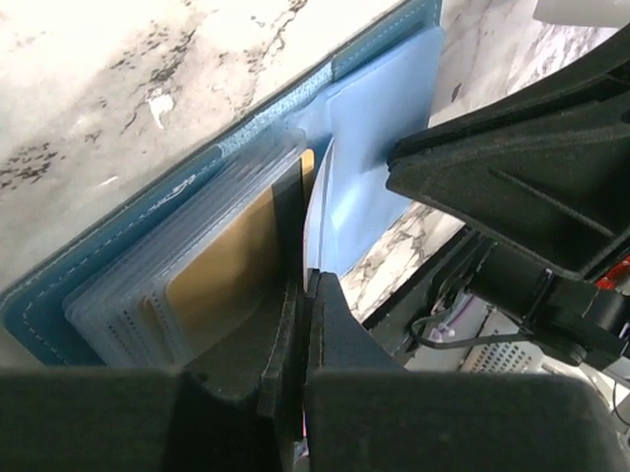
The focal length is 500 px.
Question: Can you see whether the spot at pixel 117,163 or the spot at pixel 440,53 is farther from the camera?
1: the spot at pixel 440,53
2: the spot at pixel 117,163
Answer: 1

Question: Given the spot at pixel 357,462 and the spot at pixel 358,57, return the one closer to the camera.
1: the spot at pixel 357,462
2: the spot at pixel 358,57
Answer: 1

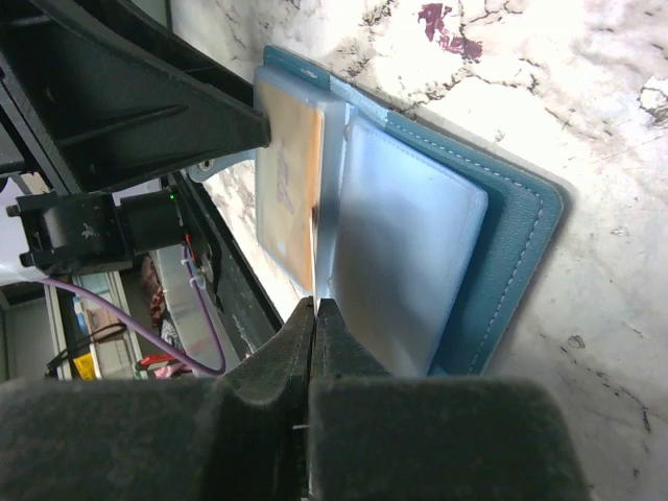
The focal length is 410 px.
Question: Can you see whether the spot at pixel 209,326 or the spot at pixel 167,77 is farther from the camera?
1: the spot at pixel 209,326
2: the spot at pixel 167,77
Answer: 1

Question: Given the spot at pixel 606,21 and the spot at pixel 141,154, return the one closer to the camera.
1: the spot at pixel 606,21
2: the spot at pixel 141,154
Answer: 1

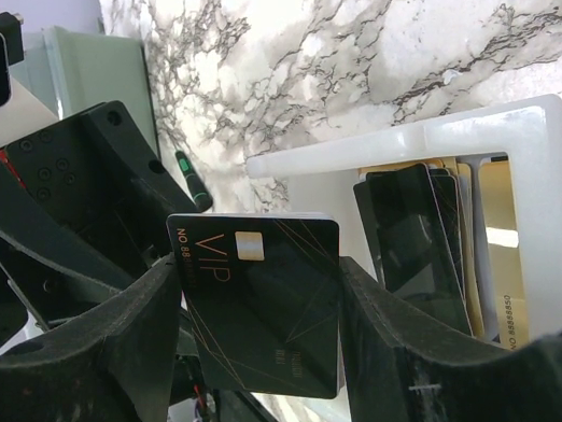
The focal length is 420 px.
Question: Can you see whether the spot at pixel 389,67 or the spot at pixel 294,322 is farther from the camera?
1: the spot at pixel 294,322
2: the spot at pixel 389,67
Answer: 2

